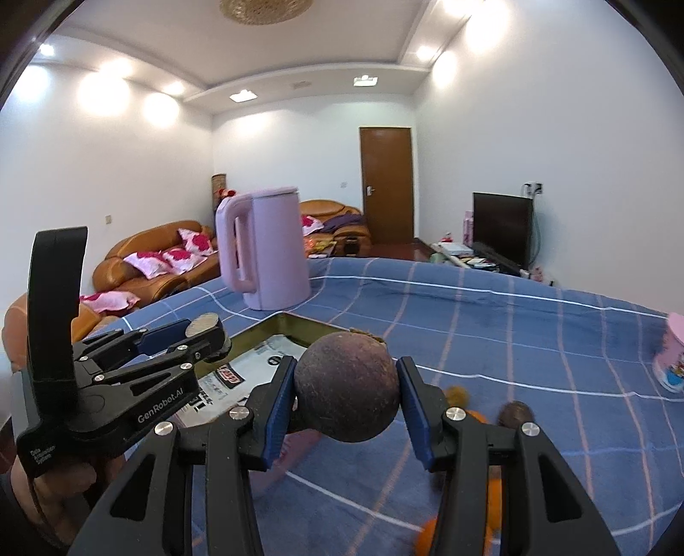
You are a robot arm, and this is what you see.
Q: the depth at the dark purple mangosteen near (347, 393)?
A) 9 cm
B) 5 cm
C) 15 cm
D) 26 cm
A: A)
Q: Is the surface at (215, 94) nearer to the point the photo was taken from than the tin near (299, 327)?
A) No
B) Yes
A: A)
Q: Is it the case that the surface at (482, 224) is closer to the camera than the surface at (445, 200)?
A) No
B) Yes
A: B)
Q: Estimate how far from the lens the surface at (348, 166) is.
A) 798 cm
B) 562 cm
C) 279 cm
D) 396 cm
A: D)
